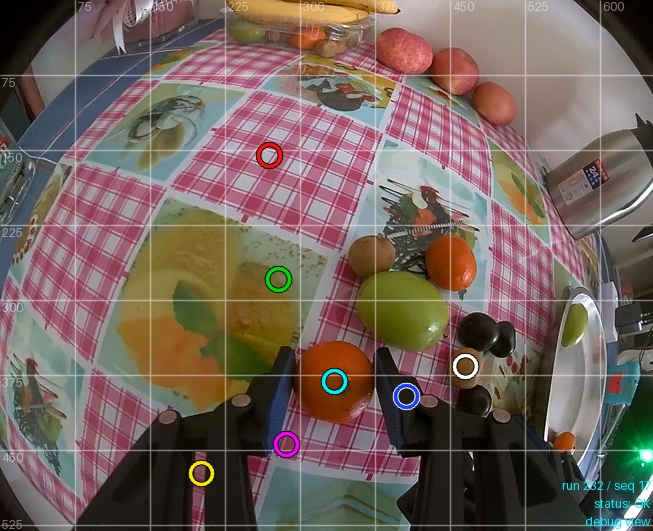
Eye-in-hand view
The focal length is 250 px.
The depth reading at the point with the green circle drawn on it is 137 mm.
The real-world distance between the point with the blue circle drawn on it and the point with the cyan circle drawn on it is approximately 32 mm.
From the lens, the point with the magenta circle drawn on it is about 116 mm away.
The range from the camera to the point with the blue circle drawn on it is 81 mm.
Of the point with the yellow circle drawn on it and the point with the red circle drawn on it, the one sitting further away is the point with the red circle drawn on it.
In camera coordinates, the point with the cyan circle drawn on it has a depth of 100 mm.
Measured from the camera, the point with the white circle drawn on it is 132 mm away.
